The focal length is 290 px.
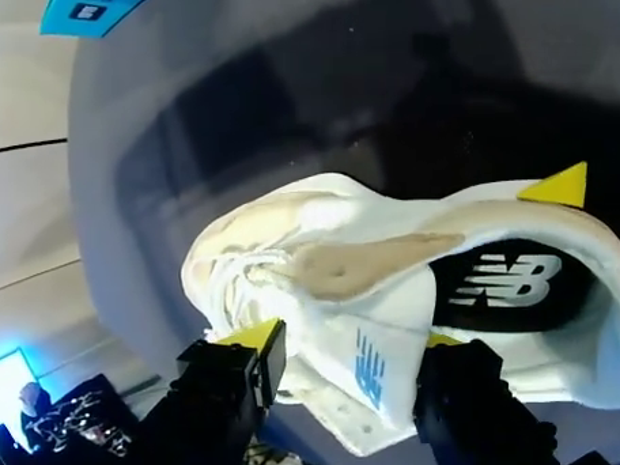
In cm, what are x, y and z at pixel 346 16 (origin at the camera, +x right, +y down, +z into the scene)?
(2.1, -14.4, 15.3)

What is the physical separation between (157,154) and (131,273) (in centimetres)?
22.2

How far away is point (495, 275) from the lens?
0.397 feet

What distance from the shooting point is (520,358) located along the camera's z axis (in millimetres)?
99

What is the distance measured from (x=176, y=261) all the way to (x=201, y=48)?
9.07 inches

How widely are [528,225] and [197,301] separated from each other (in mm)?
192

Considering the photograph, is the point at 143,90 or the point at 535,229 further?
the point at 143,90

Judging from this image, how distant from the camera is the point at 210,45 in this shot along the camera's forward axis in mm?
212

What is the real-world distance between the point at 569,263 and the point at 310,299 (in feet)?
0.414

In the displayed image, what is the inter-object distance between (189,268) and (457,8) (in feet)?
0.815

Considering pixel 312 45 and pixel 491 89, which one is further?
pixel 312 45

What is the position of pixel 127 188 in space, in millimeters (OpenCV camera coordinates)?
(-255, -55, 337)

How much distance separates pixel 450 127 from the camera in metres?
0.145

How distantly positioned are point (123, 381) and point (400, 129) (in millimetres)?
1568

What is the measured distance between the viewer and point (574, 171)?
0.082 metres

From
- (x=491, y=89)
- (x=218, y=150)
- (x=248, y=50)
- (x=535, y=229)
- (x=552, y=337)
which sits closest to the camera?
(x=535, y=229)

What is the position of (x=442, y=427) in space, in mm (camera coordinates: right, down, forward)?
(33, 53, 58)

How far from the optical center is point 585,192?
0.265 ft

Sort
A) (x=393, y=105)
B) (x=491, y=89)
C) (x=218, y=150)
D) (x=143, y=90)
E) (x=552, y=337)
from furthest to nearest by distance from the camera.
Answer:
(x=143, y=90)
(x=218, y=150)
(x=393, y=105)
(x=491, y=89)
(x=552, y=337)

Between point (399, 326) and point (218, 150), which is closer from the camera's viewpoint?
point (399, 326)

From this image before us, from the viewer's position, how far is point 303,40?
0.564 feet

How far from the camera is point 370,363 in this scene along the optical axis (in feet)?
0.279

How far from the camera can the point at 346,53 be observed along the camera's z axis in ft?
0.530
